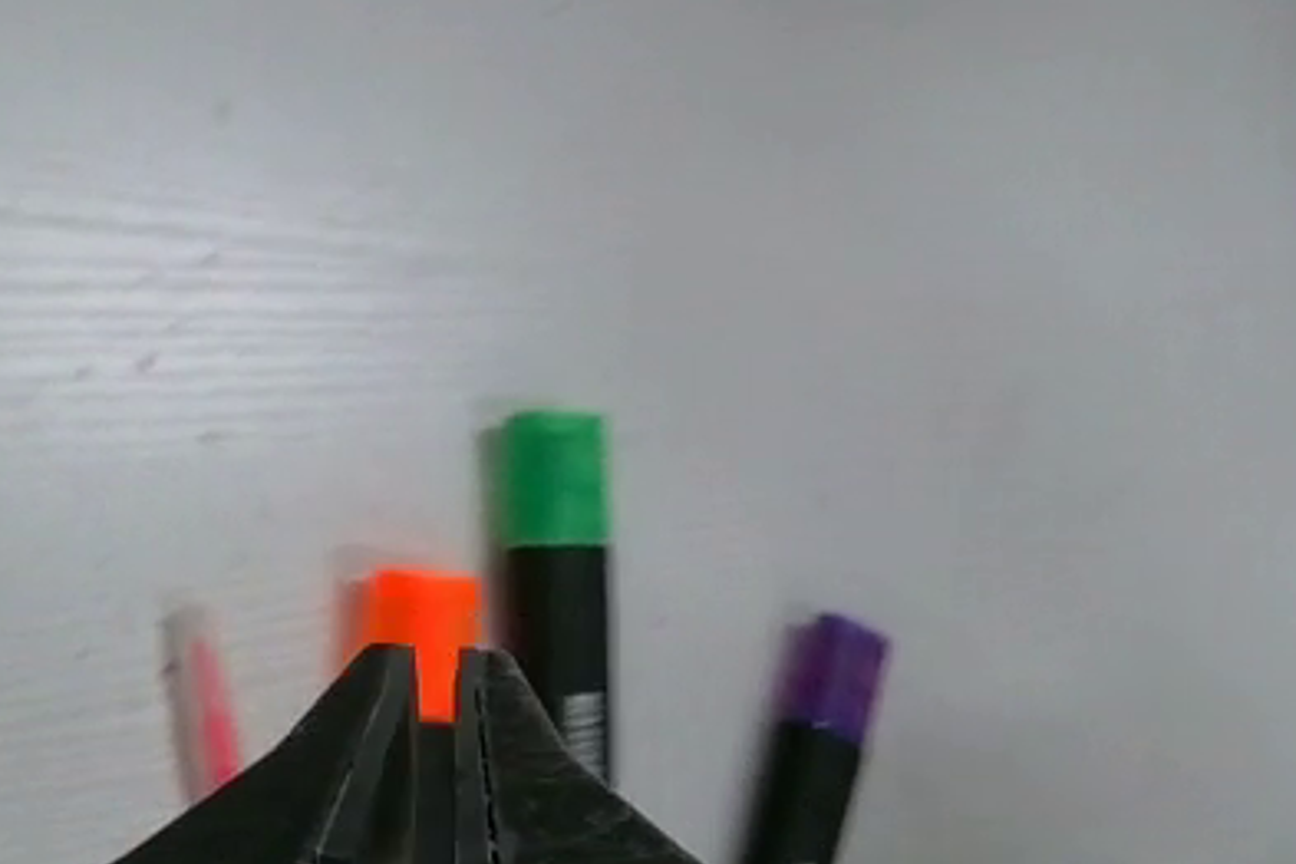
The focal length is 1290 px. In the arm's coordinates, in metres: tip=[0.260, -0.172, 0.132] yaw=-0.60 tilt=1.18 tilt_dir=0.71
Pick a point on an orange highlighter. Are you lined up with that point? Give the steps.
Orange highlighter: pixel (427, 611)
Where the gripper would land if it went straight down: (112, 727)
Gap right in the picture ~ 0.063 m
Gap up in the picture ~ 0.026 m
Picture right, in the arm's axes = (cos(yaw), sin(yaw)) = (cos(-0.60), sin(-0.60)) = (0.825, -0.565)
Picture up, in the arm's axes = (-sin(yaw), cos(yaw)) = (0.565, 0.825)
Move = gap right * picture right + gap up * picture up = 0.063 * (0.825, -0.565) + 0.026 * (0.565, 0.825) = (0.067, -0.014) m
Target = tip + move = (0.260, -0.172) + (0.067, -0.014) = (0.327, -0.186) m
Length of the move = sqrt(0.067**2 + (-0.014)**2) = 0.068 m
Lined up (within 0.02 m)? 0.068 >= 0.02, so no
